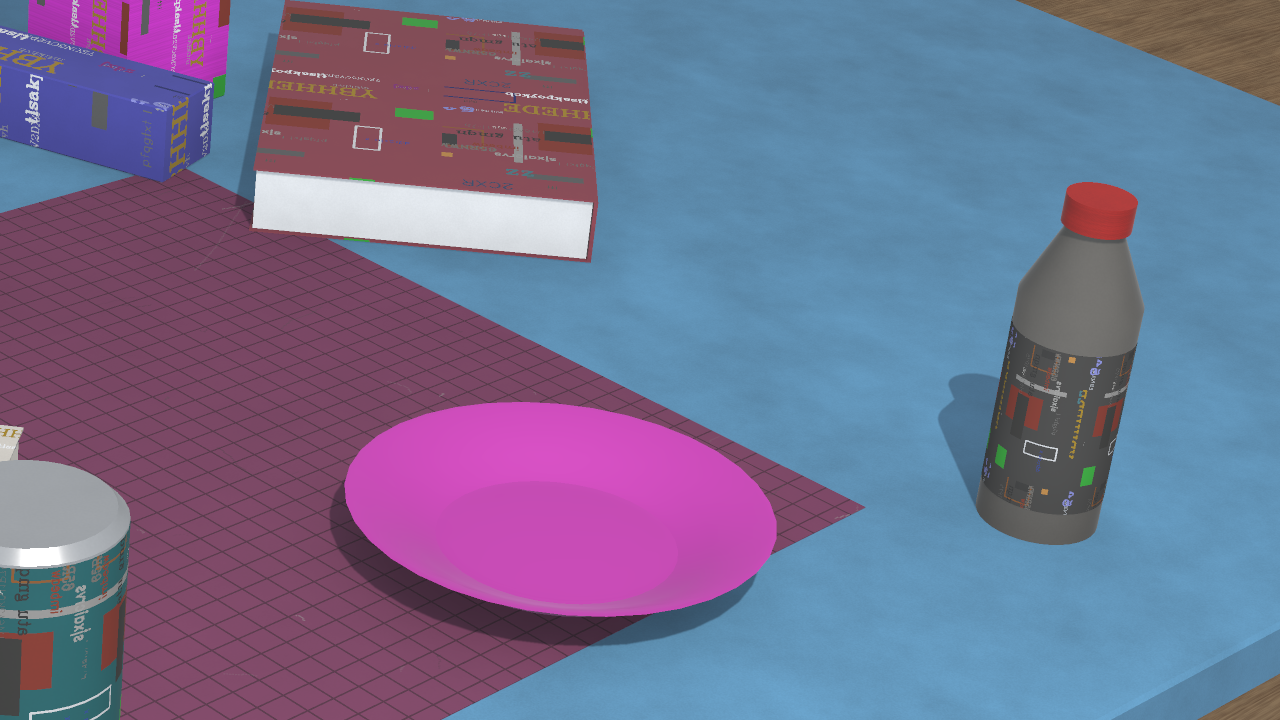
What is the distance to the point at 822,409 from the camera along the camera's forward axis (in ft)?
4.434

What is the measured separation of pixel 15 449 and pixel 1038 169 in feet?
2.258

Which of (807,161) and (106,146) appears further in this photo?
(807,161)

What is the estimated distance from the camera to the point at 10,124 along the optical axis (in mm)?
1512

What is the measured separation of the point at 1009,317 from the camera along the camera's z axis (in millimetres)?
1471

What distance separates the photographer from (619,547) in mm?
1204

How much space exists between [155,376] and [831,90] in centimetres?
57.0

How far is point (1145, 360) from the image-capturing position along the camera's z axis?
1.444 m

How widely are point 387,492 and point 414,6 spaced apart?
63.7 centimetres

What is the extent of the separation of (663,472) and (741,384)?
12.7 cm

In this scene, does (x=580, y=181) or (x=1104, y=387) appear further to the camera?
(x=580, y=181)

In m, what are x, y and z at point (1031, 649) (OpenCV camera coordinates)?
(0.157, 0.116, 1.180)

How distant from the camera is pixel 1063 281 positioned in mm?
1218

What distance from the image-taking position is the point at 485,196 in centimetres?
145.1

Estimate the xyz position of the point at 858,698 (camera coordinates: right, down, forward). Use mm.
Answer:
(84, 130, 1130)

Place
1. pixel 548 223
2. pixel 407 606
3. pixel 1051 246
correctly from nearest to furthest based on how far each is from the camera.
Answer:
pixel 407 606, pixel 1051 246, pixel 548 223

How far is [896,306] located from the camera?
4.809 ft
